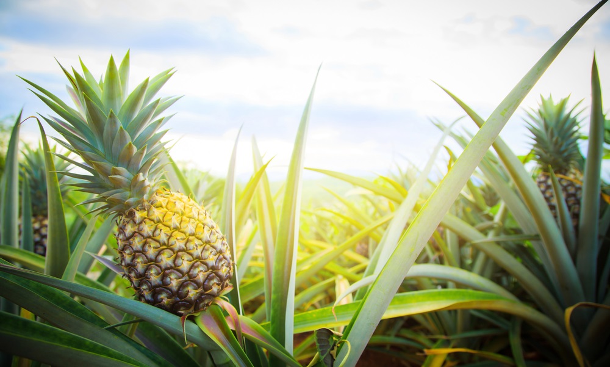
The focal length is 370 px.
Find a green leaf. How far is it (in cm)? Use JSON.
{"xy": [289, 242], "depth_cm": 49.6}
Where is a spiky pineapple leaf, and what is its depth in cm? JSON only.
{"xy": [592, 196], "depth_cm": 60.3}
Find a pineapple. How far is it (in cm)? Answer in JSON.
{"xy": [137, 188], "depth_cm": 42.4}
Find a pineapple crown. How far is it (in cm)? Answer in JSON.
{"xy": [111, 134], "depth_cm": 42.1}
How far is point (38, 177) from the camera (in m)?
0.832
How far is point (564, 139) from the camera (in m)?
0.789
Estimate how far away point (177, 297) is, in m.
0.405
